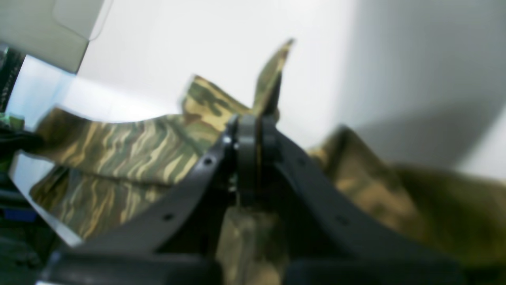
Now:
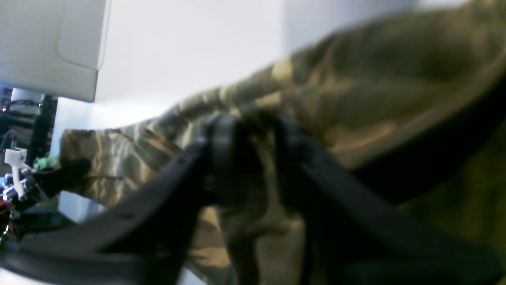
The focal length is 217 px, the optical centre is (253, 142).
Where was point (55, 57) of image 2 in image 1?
[46, 16]
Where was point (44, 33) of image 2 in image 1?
out of view
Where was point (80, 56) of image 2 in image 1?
[75, 22]
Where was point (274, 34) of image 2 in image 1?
[320, 128]
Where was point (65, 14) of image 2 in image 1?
out of view
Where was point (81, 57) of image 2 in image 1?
[76, 24]
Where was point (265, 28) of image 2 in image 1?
[313, 118]
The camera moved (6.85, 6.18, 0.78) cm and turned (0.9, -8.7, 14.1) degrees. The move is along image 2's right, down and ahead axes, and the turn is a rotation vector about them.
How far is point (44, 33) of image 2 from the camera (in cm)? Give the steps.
Same point in image 1: out of view, so can't triangulate
Estimated depth ≈ 60.1 cm
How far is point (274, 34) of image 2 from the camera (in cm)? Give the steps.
Same point in image 1: (320, 128)
Lens distortion: small
Corrected for the turn = (320, 128) rotated by (-0.9, 8.7, -14.1) degrees = (352, 110)
Parallax in x = 352 - 274 = 78 px
Pixels from centre = 352 - 253 = 99 px
Depth = (focal length × move right - pixels from centre × move ahead) / parallax = (217 × 6.85 - 99 × 0.78) / 78 = (1486.45 - 77.22) / 78 = 1409.23 / 78 = 18.1 cm
